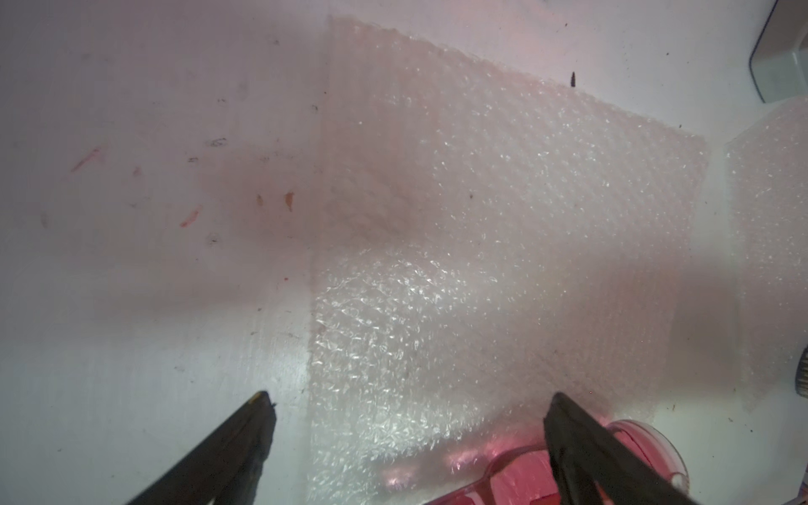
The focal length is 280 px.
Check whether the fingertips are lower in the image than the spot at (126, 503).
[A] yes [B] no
[B] no
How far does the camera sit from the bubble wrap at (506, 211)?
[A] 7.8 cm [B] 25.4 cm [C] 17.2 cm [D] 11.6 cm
[C] 17.2 cm
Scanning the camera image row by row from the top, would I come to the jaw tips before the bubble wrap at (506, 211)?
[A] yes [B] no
[B] no
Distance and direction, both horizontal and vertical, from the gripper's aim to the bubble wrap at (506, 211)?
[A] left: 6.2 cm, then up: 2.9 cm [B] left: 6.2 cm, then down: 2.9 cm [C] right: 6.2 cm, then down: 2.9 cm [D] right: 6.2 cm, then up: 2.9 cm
[D] right: 6.2 cm, then up: 2.9 cm
